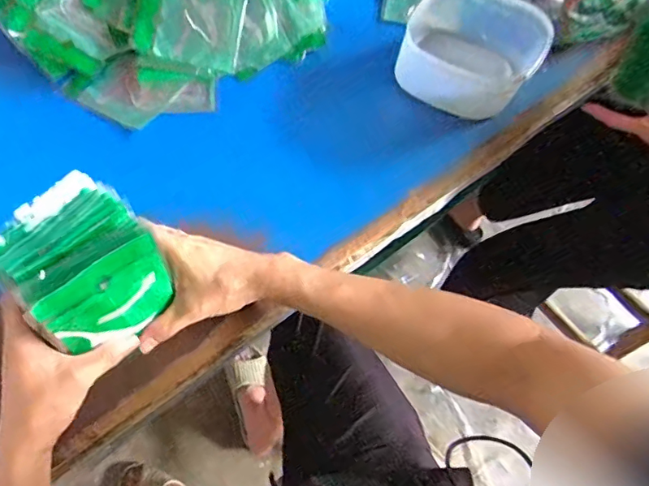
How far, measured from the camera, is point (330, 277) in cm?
43.1

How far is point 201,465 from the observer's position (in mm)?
1035

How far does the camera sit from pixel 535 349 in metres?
0.402

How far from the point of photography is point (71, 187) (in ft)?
1.229

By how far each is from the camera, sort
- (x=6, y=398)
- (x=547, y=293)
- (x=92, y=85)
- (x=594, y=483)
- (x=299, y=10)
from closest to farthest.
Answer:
(x=6, y=398), (x=594, y=483), (x=92, y=85), (x=299, y=10), (x=547, y=293)

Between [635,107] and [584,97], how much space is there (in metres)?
0.064

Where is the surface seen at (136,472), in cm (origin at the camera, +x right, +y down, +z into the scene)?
(-42.3, 51.5, 99.9)

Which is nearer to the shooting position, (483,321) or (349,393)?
(483,321)

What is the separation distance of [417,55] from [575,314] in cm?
103.2

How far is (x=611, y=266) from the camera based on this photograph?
2.881 feet

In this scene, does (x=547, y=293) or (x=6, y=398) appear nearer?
(x=6, y=398)

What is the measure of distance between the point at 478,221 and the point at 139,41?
1029 millimetres

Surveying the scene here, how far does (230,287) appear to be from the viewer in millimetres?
421

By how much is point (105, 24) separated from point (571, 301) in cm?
128.0

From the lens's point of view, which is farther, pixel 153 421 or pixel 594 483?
pixel 153 421

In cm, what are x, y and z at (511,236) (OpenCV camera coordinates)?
(35.7, -1.1, 101.7)

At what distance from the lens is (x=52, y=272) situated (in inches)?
13.32

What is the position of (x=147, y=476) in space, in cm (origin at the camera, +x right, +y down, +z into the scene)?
(-39.2, 51.8, 99.0)

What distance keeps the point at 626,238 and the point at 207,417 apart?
2.851 feet

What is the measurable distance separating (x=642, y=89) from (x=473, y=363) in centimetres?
45.7

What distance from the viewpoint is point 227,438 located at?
41.82 inches

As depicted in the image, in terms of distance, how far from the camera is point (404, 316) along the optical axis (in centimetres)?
42.0

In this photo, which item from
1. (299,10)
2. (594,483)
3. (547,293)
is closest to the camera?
(594,483)
